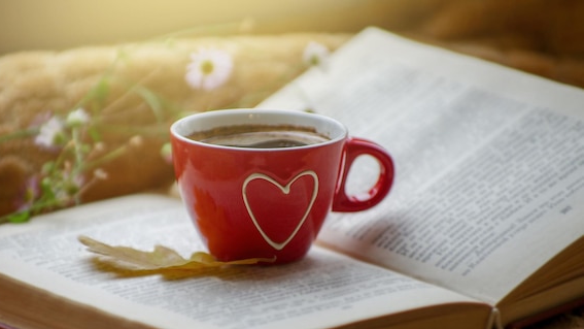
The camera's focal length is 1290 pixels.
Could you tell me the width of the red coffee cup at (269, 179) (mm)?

67 mm

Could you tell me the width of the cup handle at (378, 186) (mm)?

26 mm

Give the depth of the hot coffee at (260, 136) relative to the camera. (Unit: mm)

607 mm

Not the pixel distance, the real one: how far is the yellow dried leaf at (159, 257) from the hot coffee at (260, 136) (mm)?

79 mm

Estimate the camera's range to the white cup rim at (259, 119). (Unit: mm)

611 mm

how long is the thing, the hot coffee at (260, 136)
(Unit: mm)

65 mm

